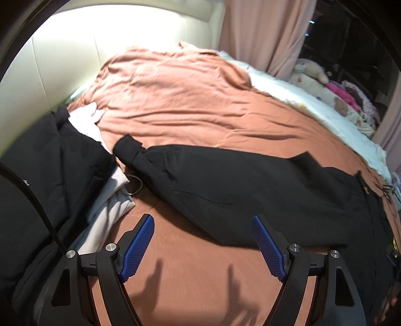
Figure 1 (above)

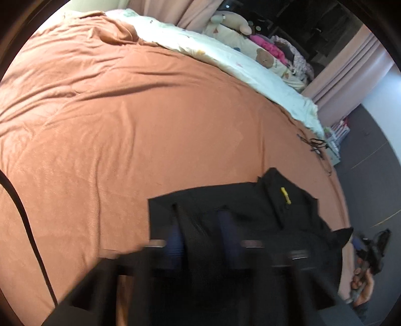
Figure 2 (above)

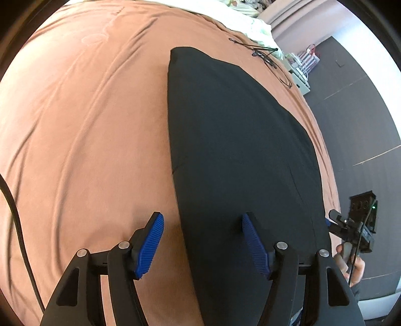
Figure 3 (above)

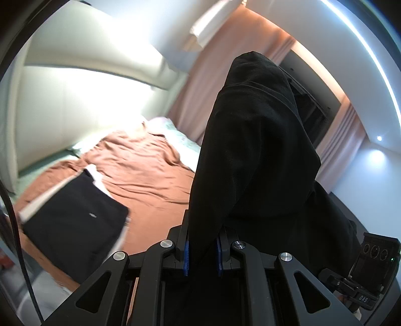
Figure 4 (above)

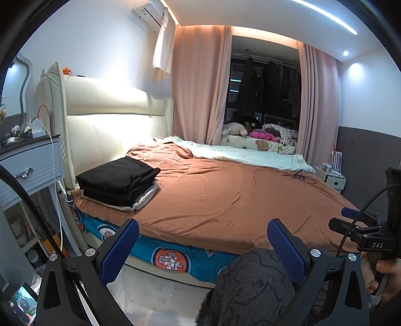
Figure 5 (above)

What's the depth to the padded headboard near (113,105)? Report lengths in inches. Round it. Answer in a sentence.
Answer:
The depth at the padded headboard near (113,105) is 36 inches.
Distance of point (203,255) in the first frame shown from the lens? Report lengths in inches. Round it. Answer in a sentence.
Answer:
The camera is separated from point (203,255) in the first frame shown by 7 inches.
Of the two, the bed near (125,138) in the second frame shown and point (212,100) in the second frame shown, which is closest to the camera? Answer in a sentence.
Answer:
Checking the bed near (125,138) in the second frame shown against point (212,100) in the second frame shown, the one with less depth is the bed near (125,138) in the second frame shown.
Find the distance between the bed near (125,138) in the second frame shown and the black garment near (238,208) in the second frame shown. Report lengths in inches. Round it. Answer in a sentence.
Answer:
The 3D distance between the bed near (125,138) in the second frame shown and the black garment near (238,208) in the second frame shown comes to 8 inches.
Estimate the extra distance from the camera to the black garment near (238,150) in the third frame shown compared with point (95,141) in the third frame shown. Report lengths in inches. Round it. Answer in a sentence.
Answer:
The distance from the camera to the black garment near (238,150) in the third frame shown minus the distance to point (95,141) in the third frame shown comes out to 2 inches.
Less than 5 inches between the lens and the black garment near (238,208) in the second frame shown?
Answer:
no
